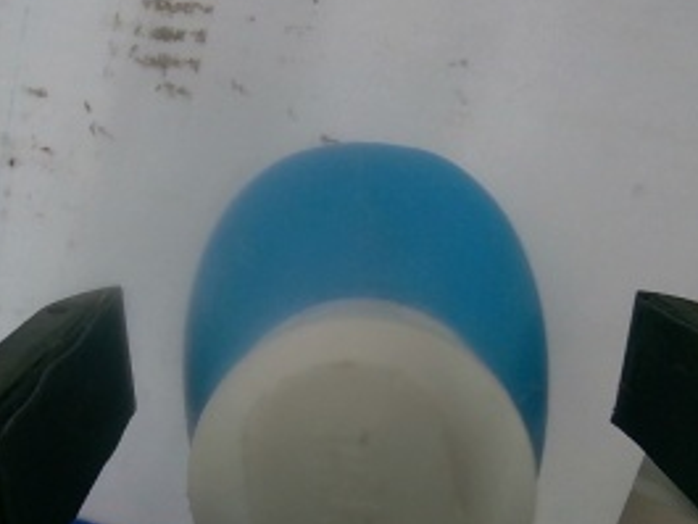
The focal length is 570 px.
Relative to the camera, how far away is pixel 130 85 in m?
0.234

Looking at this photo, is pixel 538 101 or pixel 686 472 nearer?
pixel 686 472

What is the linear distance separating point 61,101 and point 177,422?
148 millimetres

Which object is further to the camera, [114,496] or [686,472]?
[114,496]

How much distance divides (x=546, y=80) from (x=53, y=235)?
0.215m

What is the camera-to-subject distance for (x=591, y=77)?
0.230 meters

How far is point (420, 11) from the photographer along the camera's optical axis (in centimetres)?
22.9

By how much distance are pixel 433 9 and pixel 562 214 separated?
0.317 ft

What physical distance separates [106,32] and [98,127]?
0.039 meters

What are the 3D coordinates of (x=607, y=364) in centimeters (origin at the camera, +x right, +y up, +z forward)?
(10.7, -4.3, 24.4)

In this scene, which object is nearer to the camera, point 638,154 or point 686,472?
point 686,472

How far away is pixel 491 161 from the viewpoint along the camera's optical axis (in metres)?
0.235

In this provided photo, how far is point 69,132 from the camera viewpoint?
0.237 meters

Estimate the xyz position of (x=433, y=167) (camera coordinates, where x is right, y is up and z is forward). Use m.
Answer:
(0.034, 0.038, 0.234)

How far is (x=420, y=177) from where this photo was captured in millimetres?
231

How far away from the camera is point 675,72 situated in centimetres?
22.9

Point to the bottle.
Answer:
(364, 246)

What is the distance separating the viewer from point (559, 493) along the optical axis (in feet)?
0.823

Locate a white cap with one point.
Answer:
(356, 459)
